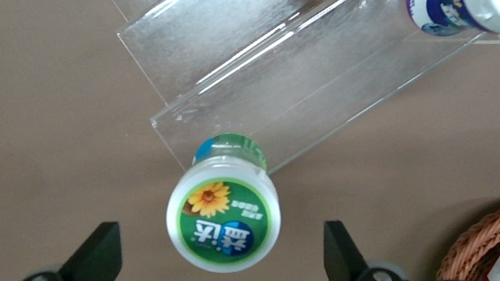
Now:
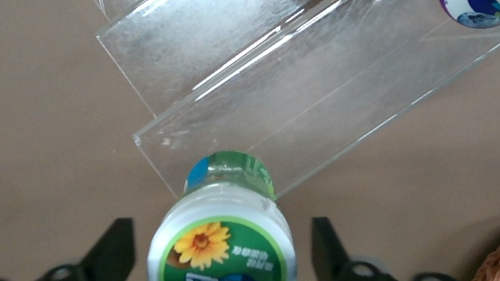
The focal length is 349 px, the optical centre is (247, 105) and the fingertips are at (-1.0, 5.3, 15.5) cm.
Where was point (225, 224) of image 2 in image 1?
[227, 184]
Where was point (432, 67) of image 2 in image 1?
[401, 67]
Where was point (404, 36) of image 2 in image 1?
[379, 40]
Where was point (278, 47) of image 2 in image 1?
[273, 47]
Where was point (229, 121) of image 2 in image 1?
[230, 108]
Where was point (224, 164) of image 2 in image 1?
[226, 142]
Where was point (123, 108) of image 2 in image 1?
[136, 97]
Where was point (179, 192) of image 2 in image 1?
[188, 166]
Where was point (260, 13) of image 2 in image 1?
[259, 16]
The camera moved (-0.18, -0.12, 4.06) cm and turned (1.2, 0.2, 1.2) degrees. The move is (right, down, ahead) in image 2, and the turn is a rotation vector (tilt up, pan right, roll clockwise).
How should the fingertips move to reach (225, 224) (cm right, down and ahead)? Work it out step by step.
Same point in image 1: (227, 184)
Lens distortion: small
Without the rotation = (227, 184) rotated by (-1.2, -0.2, -1.2) degrees = (227, 192)
Shift in y = 192 − 224 = -32 px
Pixels from centre = 192 − 105 = 87 px
Depth = (focal length × move down − pixels from centre × move ahead) ÷ shift = (349 × (-0.12) − 87 × 4.06) ÷ (-32) = (-41.88 − 353.22) ÷ (-32) = -395.1 ÷ (-32) = 12.3 cm
Right of the camera = (x − centre x) × depth ÷ focal length = (225 − 247) × 12.3 ÷ 349 = -0.8 cm
Down from the camera = (y − centre y) × depth ÷ focal length = (224 − 105) × 12.3 ÷ 349 = 4.2 cm
Offset = (right, down, depth) − fingertips = (-0.8, 4.2, 12.3) − (-1.0, 5.3, 15.5) = (0.2, -1.1, -3.2) cm
Between the fingers? maybe
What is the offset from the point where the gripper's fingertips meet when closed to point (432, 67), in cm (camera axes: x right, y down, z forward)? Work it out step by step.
Same point in image 1: (401, 67)
Lens distortion: small
Without the rotation = (401, 67) rotated by (-1.2, -0.2, -1.2) degrees = (398, 71)
Shift in x = 398 − 432 = -34 px
Pixels from centre = 398 − 247 = 151 px
Depth = (focal length × move right − pixels from centre × move ahead) ÷ shift = (349 × (-0.18) − 151 × 4.06) ÷ (-34) = (-62.82 − 613.06) ÷ (-34) = -675.88 ÷ (-34) = 19.9 cm
Right of the camera ≈ 10.7 cm
Down from the camera ≈ -2.2 cm
Offset = (right, down, depth) − fingertips = (10.7, -2.2, 19.9) − (-1.0, 5.3, 15.5) = (11.7, -7.5, 4.4) cm
Between the fingers? no
